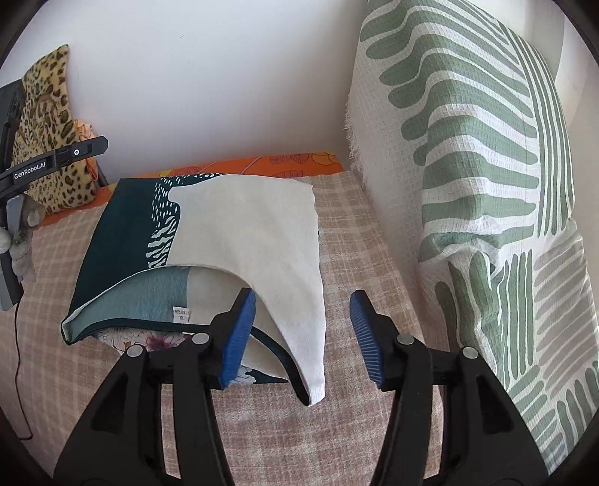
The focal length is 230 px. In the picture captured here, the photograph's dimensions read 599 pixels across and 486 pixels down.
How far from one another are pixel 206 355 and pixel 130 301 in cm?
13.8

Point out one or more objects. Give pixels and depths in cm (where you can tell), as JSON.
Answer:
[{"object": "green leaf-print pillow", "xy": [479, 150], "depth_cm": 19.0}, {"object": "leopard-print cushion", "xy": [52, 131]}, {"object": "small garment", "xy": [247, 224], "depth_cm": 18.0}, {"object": "beige checked blanket", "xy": [262, 430], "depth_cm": 14.2}, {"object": "flowered cloth", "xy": [150, 342], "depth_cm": 13.6}]

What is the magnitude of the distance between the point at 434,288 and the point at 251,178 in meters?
0.25

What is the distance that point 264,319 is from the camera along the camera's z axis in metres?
0.14

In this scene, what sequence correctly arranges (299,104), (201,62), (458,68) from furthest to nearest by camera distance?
(299,104)
(201,62)
(458,68)

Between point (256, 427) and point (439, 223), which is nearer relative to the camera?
point (256, 427)

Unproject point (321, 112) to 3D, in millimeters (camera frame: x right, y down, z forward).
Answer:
(39, -236, 397)

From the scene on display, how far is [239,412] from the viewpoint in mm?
151

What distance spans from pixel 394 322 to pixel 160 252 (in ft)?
0.76

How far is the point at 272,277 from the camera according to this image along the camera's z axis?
0.482ft

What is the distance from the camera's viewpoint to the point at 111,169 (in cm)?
36.7

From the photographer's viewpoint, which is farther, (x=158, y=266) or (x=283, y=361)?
(x=158, y=266)

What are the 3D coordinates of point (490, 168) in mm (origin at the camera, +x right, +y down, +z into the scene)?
(229, -80, 199)

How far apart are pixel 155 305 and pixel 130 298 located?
29mm

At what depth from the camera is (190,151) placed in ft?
1.33

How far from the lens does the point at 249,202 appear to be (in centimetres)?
19.8

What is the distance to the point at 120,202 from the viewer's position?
0.686 ft

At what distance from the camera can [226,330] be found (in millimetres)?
81
